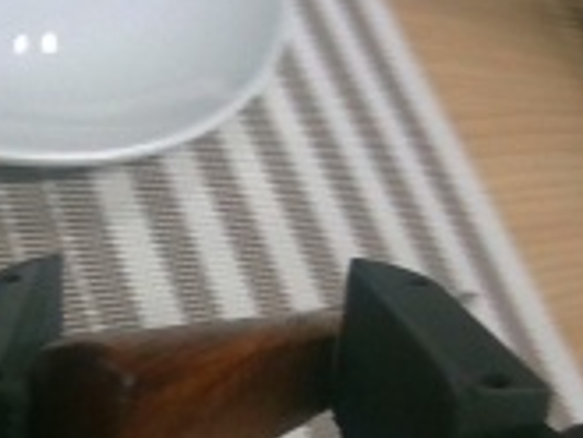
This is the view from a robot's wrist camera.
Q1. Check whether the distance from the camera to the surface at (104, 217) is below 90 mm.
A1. No.

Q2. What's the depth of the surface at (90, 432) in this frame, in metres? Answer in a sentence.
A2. The surface at (90, 432) is at a depth of 0.070 m.

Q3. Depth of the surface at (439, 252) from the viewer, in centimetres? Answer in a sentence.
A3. From the lens, the surface at (439, 252) is about 25.4 cm away.

